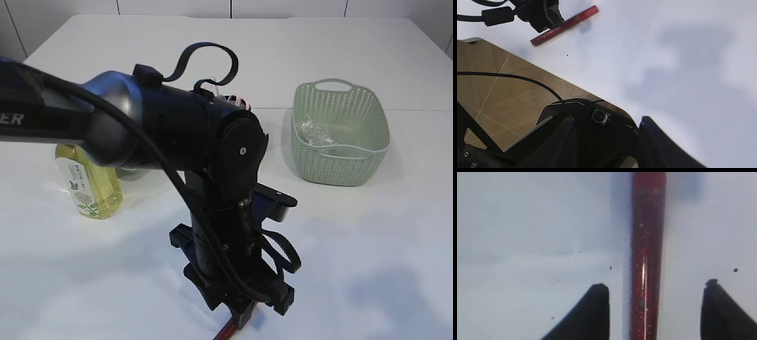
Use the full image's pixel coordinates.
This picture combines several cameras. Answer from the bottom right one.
Query: Compute the distance between the fingertips and the red glitter glue tube located at <647, 228>. Use centimetres.
Result: 3.5 centimetres
